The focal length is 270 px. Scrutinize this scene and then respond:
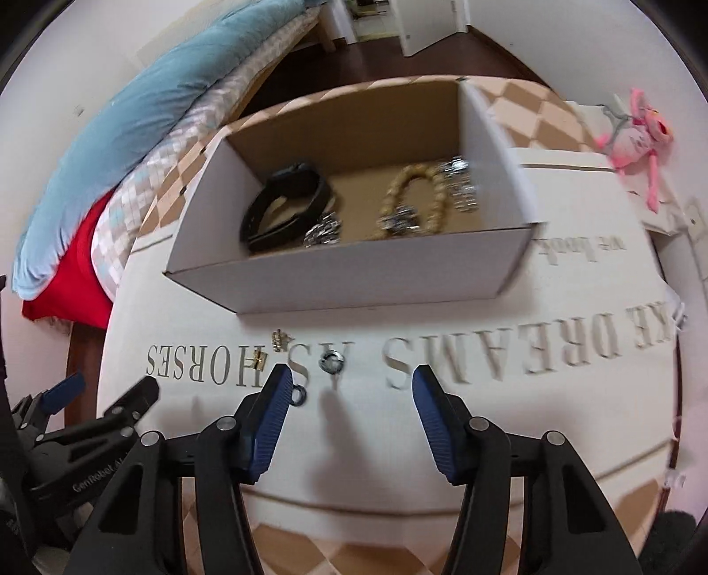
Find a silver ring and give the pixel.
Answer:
[332, 362]

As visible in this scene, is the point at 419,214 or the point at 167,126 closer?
the point at 419,214

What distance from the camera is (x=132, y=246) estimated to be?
0.315 metres

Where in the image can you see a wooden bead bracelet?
(416,199)

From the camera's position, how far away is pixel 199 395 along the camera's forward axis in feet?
0.568

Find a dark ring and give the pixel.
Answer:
(302,395)

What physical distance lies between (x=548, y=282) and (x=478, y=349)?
6.2 cm

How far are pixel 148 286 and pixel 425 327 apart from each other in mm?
281

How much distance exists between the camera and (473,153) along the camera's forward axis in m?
0.143

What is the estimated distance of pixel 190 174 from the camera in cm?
29.5

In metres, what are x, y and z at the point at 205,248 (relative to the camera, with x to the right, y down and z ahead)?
(-0.093, -0.034, 0.154)

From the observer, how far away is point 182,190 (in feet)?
0.934

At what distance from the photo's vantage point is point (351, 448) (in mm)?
135

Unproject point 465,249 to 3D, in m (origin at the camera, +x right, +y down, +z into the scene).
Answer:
(0.043, -0.019, 0.095)

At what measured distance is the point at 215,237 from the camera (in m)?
0.163

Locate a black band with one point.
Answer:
(288, 206)

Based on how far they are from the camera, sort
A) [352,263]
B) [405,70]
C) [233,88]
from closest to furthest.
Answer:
1. [352,263]
2. [233,88]
3. [405,70]

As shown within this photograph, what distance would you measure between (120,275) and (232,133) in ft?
1.006

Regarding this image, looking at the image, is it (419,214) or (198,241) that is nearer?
(198,241)

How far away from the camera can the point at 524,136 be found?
0.173 metres

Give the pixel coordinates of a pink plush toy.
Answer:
[637,137]

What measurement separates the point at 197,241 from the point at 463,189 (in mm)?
179

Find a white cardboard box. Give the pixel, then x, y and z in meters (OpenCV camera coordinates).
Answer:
(354, 274), at (0.001, -0.012, 0.121)
